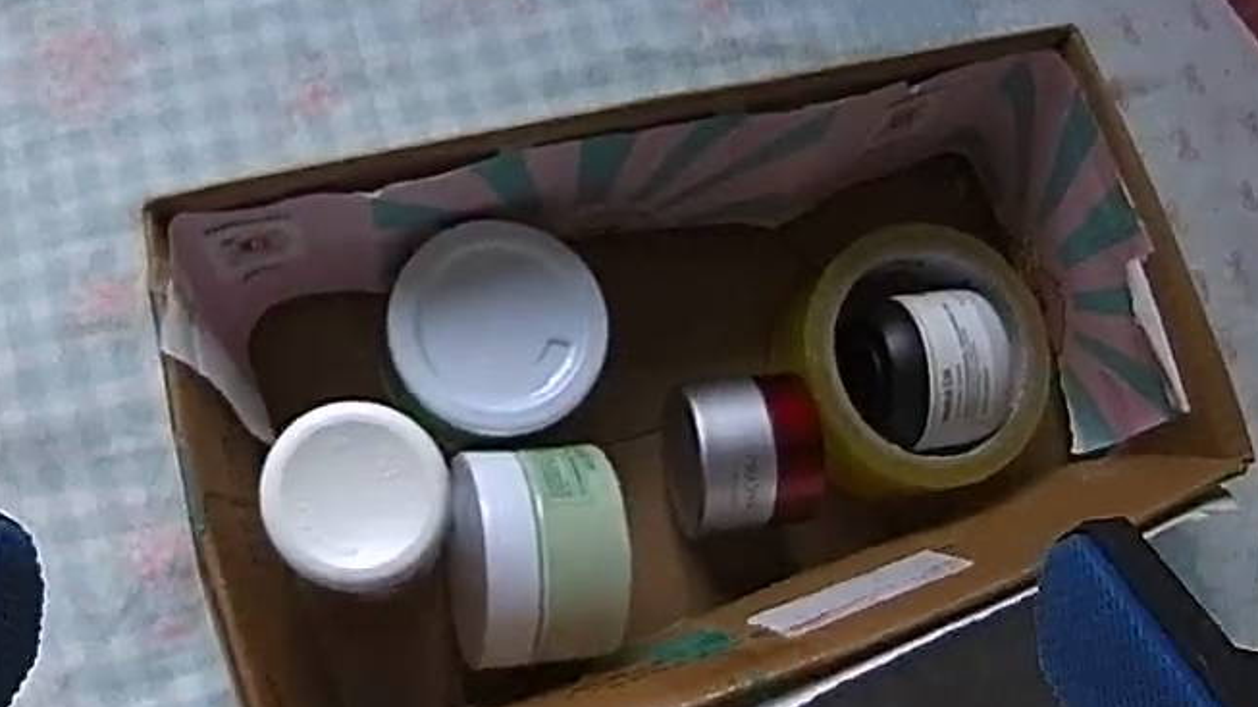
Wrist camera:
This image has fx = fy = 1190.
Going by the picture, should the white-lidded jar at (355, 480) be shifted left or right to make it less off-centre? Format: JSON
Answer: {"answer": "right"}
If fog creeps into the image from the bottom edge, which of the yellow tape roll or the white-lidded jar is swallowed first? Format: JSON
Answer: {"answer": "the white-lidded jar"}
If this photo were turned upside down, would the white-lidded jar show up to the left or right of the yellow tape roll? Format: JSON
Answer: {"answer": "right"}
Placing ten identical items end to end, which would make the shorter row: ten of the yellow tape roll or the white-lidded jar? Format: JSON
Answer: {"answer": "the white-lidded jar"}
Would the white-lidded jar take up less room on the table than the yellow tape roll? Format: JSON
Answer: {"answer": "yes"}
With y measured upward from the image's bottom edge, which of the yellow tape roll or the white-lidded jar comes first when sorting by y descending? Format: JSON
Answer: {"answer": "the yellow tape roll"}
